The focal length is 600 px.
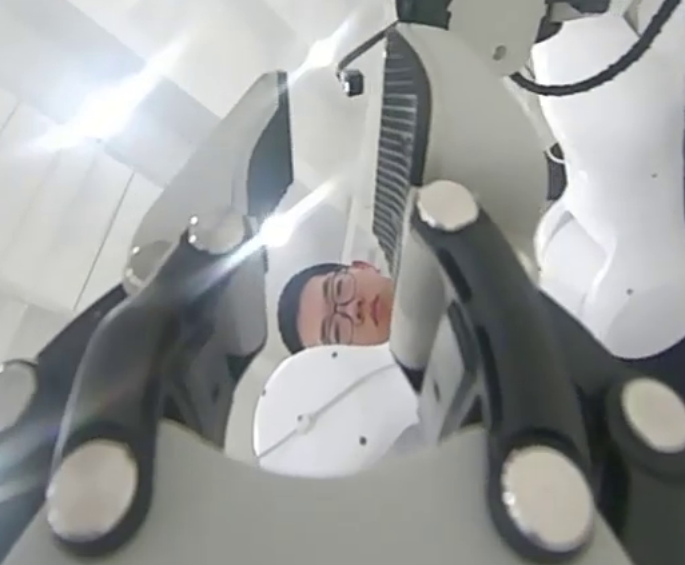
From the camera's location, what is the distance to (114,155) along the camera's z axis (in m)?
4.77

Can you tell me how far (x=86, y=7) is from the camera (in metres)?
4.32

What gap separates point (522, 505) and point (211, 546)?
2.9 centimetres

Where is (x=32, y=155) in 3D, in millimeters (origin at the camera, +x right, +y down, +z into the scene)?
(-2307, -933, 4302)

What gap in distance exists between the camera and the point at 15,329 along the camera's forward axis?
174.55 inches

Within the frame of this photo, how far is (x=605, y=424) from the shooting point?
0.08 meters

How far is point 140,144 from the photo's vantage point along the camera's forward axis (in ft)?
16.11

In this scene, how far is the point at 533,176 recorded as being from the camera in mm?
103

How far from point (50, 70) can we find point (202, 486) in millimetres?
5112

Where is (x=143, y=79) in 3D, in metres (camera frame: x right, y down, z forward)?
(-1.719, -1.718, 4.824)

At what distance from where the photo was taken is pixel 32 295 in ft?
14.62

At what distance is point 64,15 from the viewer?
13.996 feet

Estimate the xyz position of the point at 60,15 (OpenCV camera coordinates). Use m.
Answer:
(-2.257, -2.066, 4.257)

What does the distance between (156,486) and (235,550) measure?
10 mm

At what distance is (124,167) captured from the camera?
4.80m
